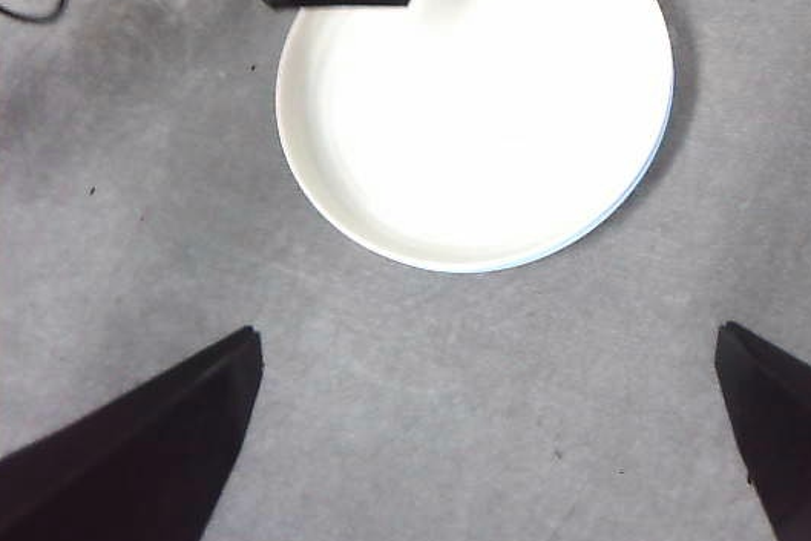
the white plate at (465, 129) lateral offset relative to the gripper (millimetres; positive means right) = -13
TCP to the white plate along tool axis (millimetres) = 253
